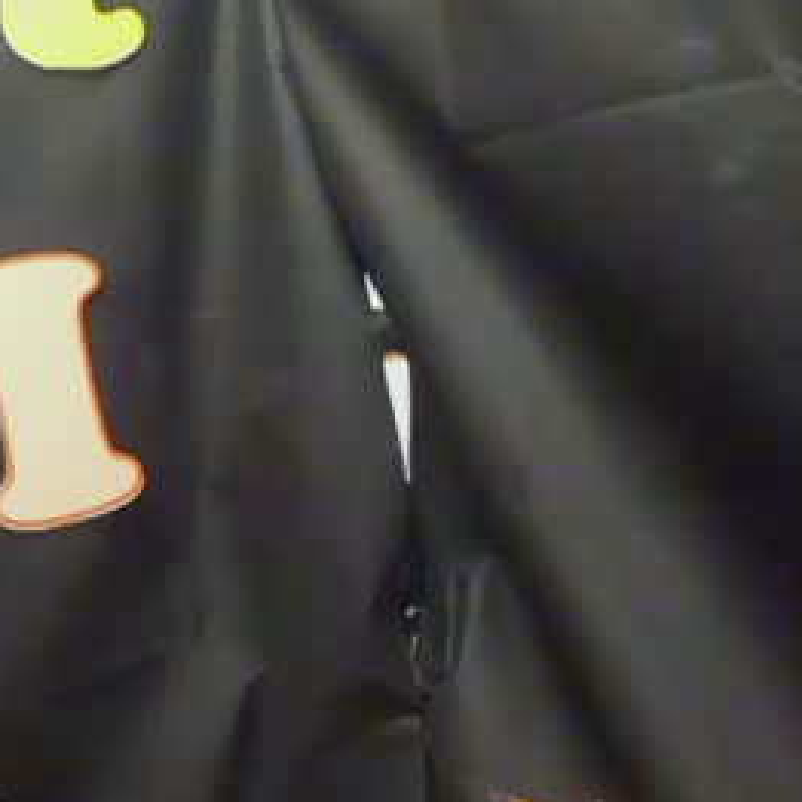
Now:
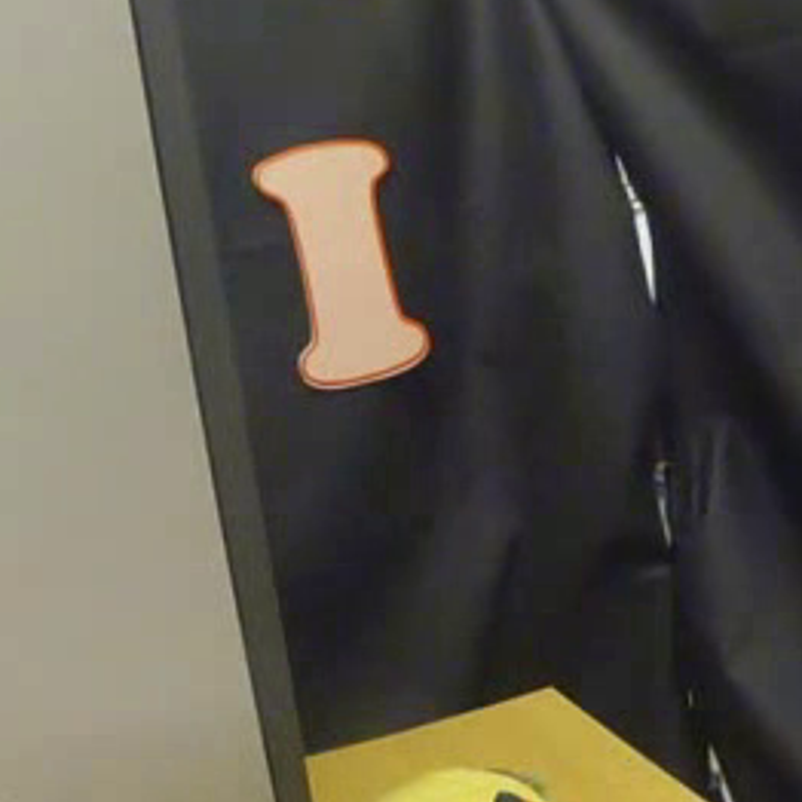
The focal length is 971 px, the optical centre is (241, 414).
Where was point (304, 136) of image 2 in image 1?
[3, 249]
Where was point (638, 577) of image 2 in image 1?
[385, 728]
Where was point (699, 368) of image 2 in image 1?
[449, 501]
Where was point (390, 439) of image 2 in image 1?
[100, 581]
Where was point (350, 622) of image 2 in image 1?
[66, 773]
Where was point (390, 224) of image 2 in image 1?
[99, 347]
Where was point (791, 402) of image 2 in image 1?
[539, 549]
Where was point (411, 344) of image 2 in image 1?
[122, 479]
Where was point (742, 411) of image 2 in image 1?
[494, 551]
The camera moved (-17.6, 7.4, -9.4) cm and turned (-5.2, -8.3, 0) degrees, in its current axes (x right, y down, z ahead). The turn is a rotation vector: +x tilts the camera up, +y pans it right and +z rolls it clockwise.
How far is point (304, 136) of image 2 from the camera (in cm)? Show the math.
Same point in image 1: (3, 249)
Lens distortion: too large to triangulate
Depth ≈ 107.0 cm
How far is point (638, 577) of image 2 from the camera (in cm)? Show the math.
Same point in image 1: (385, 728)
Lens distortion: too large to triangulate
Depth ≈ 109.7 cm
